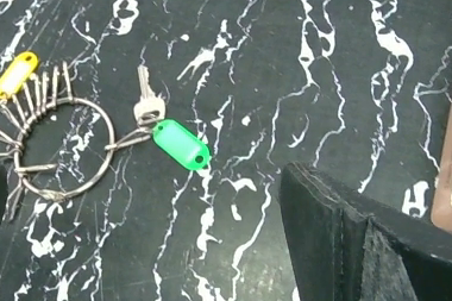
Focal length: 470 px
If the gripper ignored the item closer to the image's bottom edge, which of the green key seen at column 173, row 137 or the yellow-headed key seen at column 25, row 64 would it pick? the yellow-headed key
Sweeping the yellow-headed key seen at column 25, row 64 closer to the green key seen at column 173, row 137: fingers go on which side of the yellow-headed key seen at column 25, row 64, left or right, in the camera view? left
If you average the pixel positions of the yellow-headed key seen at column 25, row 64 and the silver key seen at column 149, row 110, is the result to the right or left of the yellow-headed key seen at column 25, row 64? right
To put the silver key seen at column 149, row 110 dead centre, is aiming the camera a bit more to the right the correct fix? no
